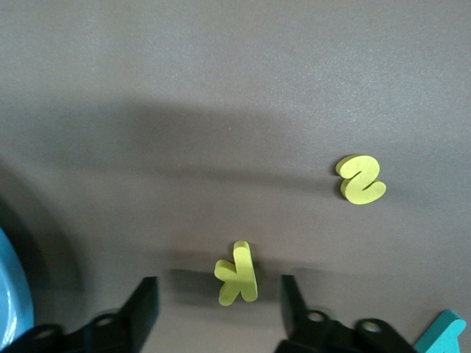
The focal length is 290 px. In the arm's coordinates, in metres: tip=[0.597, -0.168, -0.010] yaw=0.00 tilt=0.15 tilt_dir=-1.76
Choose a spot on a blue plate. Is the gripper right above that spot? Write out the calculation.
Blue plate: pixel (17, 318)
Where the gripper would land: (219, 287)
Gap right in the picture ≈ -0.095 m
Gap up in the picture ≈ 0.004 m
Picture right, in the arm's axes = (cos(yaw), sin(yaw)) = (cos(0.00), sin(0.00)) = (1.000, 0.000)
Picture up, in the arm's axes = (-sin(yaw), cos(yaw)) = (0.000, 1.000)
Move = gap right × picture right + gap up × picture up = -0.095 × (1.000, 0.000) + 0.004 × (0.000, 1.000) = (-0.095, 0.004) m
Target = tip + move = (0.597, -0.168) + (-0.095, 0.004) = (0.502, -0.164) m
Length of the move = √((-0.095)² + 0.004²) = 0.095 m
Lined up (within 0.02 m)? 0.095 ≥ 0.02, so no
